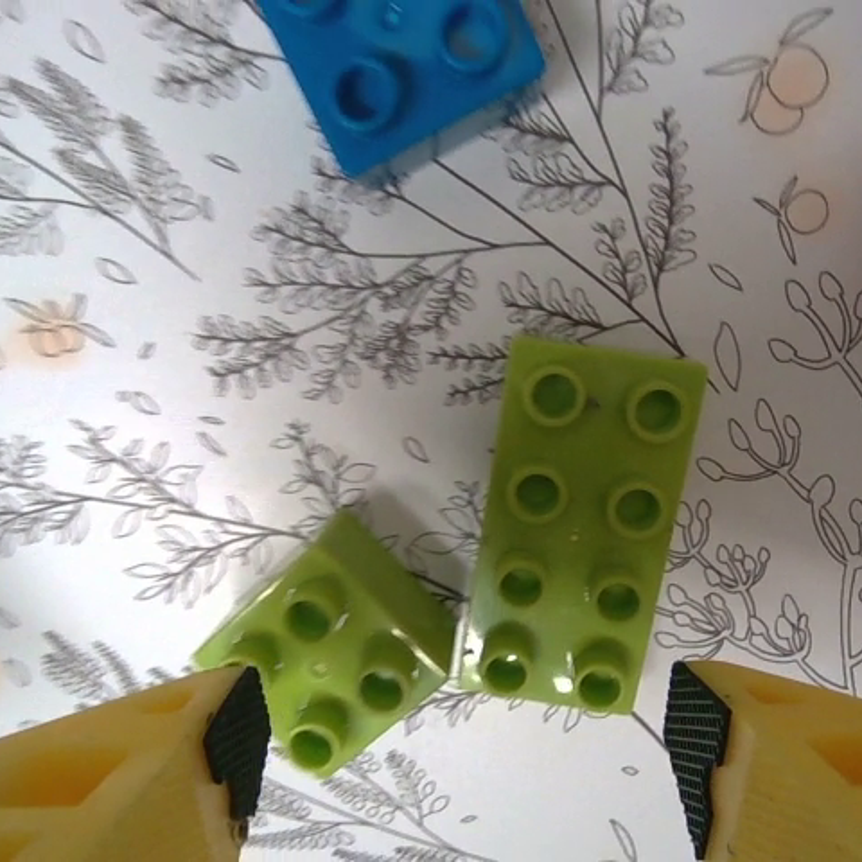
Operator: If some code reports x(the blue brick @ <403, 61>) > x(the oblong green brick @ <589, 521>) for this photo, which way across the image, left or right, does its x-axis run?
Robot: left
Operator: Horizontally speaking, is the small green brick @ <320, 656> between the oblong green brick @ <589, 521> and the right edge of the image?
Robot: no
